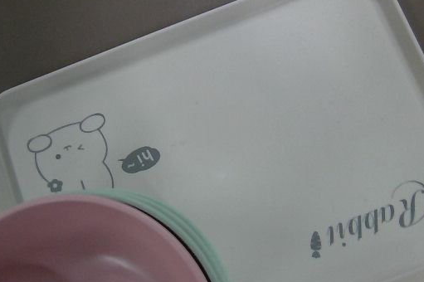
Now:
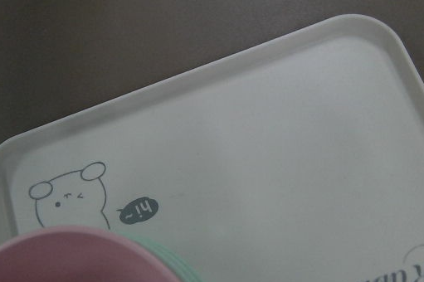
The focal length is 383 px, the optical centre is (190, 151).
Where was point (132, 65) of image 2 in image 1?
[126, 15]
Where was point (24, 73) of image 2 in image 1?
[13, 25]
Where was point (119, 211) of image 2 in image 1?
[121, 161]
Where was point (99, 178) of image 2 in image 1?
[98, 130]
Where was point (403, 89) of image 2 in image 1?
[392, 37]
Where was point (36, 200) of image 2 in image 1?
[35, 153]
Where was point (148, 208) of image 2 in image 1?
[149, 157]
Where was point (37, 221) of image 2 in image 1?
[38, 173]
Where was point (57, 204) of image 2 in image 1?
[57, 156]
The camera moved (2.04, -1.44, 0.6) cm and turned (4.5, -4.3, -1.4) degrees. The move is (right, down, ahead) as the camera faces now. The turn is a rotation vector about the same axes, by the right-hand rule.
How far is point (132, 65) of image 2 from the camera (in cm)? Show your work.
Same point in image 1: (126, 15)
Lens distortion: small
Corrected for the turn = (126, 15) rotated by (-4.5, 4.3, 1.4) degrees = (159, 48)
Parallax in x = 159 - 132 = 27 px
Pixels from centre = 159 - 190 = -31 px
Depth = (focal length × move right - pixels from centre × move ahead) / parallax = (383 × 2.04 - (-31) × 0.6) / 27 = (781.32 - (-18.6)) / 27 = 799.92 / 27 = 29.6 cm
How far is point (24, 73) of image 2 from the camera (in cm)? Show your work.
Same point in image 1: (13, 25)
Lens distortion: small
Corrected for the turn = (13, 25) rotated by (-4.5, 4.3, 1.4) degrees = (53, 57)
Parallax in x = 53 - 24 = 29 px
Pixels from centre = 53 - 190 = -137 px
Depth = (focal length × move right - pixels from centre × move ahead) / parallax = (383 × 2.04 - (-137) × 0.6) / 29 = (781.32 - (-82.2)) / 29 = 863.52 / 29 = 29.8 cm
